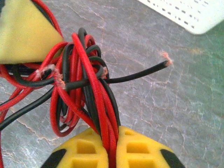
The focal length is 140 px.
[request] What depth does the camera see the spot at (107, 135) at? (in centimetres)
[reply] 6.4 centimetres
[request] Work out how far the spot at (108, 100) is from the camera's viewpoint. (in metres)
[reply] 0.070 metres
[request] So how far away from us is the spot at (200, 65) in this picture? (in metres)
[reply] 0.199 metres
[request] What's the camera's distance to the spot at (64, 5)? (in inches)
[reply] 10.2 inches
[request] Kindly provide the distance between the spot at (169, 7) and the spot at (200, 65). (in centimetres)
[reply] 9.9 centimetres
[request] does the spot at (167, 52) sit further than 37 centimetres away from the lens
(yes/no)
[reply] no
